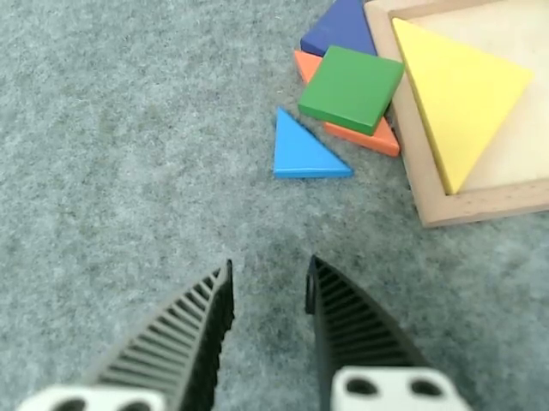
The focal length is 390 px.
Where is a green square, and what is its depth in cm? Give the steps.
Pixel: (349, 92)
Opposite edges: (313, 76), (390, 100)
Apparent span = √((390 − 313)² + (100 − 76)²) = 81 px
Actual span ≈ 3.4 cm
Depth = focal length × actual span ÷ apparent span = 390 × 3.4 ÷ 81 = 16.4 cm
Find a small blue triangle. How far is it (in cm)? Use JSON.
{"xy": [302, 157], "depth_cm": 16.1}
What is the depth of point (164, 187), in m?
0.168
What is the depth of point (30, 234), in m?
0.168
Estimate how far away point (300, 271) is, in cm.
14.9
